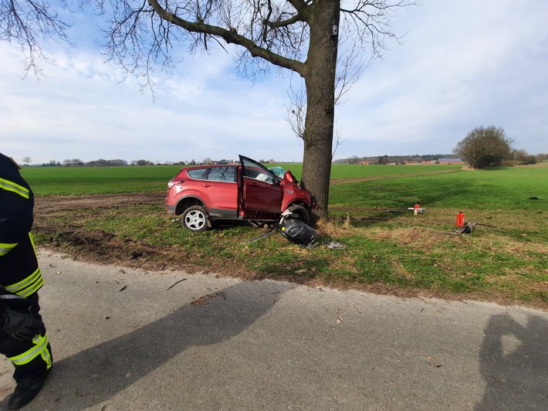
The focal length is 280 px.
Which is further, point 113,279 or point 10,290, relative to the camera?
point 113,279

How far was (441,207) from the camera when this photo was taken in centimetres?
1358

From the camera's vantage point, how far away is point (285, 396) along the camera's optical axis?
2.09 m

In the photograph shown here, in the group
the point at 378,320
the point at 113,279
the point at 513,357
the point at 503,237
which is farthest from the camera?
the point at 503,237

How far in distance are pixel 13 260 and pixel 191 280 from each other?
2.36 m

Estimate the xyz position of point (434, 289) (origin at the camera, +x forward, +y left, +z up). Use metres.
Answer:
(3.87, -2.23, -1.16)

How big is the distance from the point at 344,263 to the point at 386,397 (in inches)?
111

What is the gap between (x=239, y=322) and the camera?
308 centimetres

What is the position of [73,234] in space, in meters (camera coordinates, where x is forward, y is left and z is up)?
(6.71, 4.81, -0.69)

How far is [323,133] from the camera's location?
23.6 ft

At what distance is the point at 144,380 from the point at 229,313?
3.79ft

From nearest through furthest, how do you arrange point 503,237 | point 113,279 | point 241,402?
point 241,402 → point 113,279 → point 503,237

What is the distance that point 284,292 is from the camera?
383 centimetres

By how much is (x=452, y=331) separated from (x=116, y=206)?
12960 millimetres

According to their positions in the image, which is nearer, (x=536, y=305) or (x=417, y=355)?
(x=417, y=355)

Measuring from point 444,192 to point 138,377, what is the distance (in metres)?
23.6

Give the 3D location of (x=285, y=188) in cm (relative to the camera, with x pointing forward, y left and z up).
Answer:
(737, -29, 44)

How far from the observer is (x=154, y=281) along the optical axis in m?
4.20

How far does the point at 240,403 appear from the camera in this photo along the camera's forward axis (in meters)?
2.03

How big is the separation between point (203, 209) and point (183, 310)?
405 cm

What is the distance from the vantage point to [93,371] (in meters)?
2.35

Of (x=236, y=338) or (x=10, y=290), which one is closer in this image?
(x=10, y=290)

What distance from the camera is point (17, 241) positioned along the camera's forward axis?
78.5 inches
